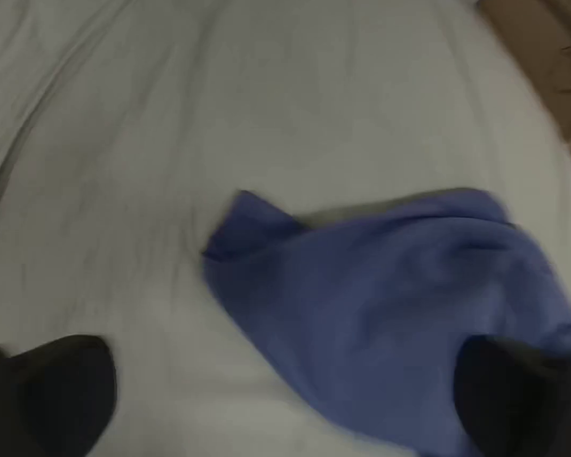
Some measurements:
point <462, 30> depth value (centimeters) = 50
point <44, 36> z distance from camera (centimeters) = 20
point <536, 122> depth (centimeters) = 46
